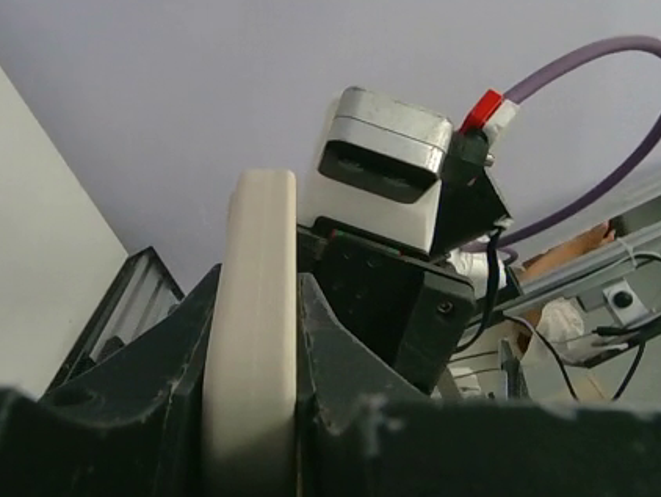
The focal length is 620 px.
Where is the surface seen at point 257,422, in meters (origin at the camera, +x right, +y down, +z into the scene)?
(-0.010, 0.022, 0.081)

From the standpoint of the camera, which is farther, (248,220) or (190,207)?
(190,207)

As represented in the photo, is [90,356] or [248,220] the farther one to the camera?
[90,356]

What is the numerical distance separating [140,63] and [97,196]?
194 mm

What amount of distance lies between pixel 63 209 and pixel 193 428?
0.698 m

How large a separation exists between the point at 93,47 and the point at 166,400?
77.7cm

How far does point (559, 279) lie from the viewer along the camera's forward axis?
871 mm

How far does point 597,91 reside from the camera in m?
0.874

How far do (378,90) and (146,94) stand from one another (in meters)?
0.308

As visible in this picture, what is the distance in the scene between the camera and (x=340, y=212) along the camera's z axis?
25.4 cm

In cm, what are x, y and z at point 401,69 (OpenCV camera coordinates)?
(9.5, -23.9, 81.8)

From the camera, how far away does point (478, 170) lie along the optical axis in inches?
11.85

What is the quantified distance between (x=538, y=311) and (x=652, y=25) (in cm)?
41.8

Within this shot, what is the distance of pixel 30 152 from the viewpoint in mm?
684

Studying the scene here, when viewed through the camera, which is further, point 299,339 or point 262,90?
point 262,90

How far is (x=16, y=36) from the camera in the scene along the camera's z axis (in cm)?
72.2

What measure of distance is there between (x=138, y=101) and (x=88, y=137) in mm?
84

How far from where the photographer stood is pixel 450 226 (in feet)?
1.023

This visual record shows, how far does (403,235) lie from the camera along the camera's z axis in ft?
0.833

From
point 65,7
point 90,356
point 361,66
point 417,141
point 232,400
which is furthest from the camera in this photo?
point 361,66

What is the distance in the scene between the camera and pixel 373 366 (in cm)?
9.0

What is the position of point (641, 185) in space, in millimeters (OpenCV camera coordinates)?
(466, -95, 951)

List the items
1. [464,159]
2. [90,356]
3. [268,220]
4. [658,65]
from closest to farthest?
[268,220], [464,159], [90,356], [658,65]
